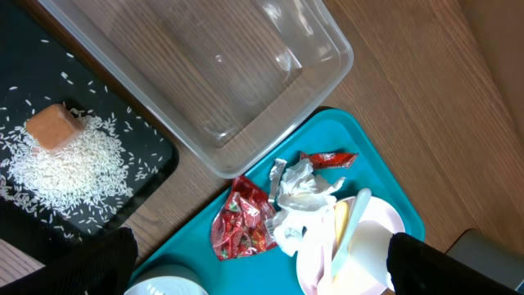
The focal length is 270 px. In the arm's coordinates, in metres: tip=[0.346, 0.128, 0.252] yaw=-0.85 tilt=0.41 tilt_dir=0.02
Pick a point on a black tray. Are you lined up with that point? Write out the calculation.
Black tray: at (35, 60)
Where the gripper would land: (214, 158)
Gap right in the picture ≈ -0.178 m
Gap up in the picture ≈ 0.096 m
Picture right, in the arm's axes = (cos(yaw), sin(yaw)) = (cos(-0.85), sin(-0.85)) = (0.660, -0.751)
Picture up, in the arm's axes = (-sin(yaw), cos(yaw)) = (0.751, 0.660)
Move = gap right × picture right + gap up × picture up = -0.178 × (0.660, -0.751) + 0.096 × (0.751, 0.660) = (-0.045, 0.197) m
Goal = tip + move = (0.346, 0.128) + (-0.045, 0.197) = (0.301, 0.325) m
Distance to move = √((-0.045)² + 0.197²) = 0.202 m
Lined up (within 0.02 m)? 0.202 ≥ 0.02, so no
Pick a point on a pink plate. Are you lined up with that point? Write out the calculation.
Pink plate: at (381, 213)
Where the gripper would land: (214, 158)
Gap right in the picture ≈ 0.257 m
Gap up in the picture ≈ -0.107 m
Picture right, in the arm's axes = (cos(yaw), sin(yaw)) = (cos(-0.85), sin(-0.85)) = (0.660, -0.751)
Picture up, in the arm's axes = (-sin(yaw), cos(yaw)) = (0.751, 0.660)
Move = gap right × picture right + gap up × picture up = 0.257 × (0.660, -0.751) + (-0.107) × (0.751, 0.660) = (0.089, -0.264) m
Goal = tip + move = (0.346, 0.128) + (0.089, -0.264) = (0.435, -0.136) m
Distance to move = √(0.089² + (-0.264)²) = 0.279 m
Lined up (within 0.02 m)? 0.279 ≥ 0.02, so no
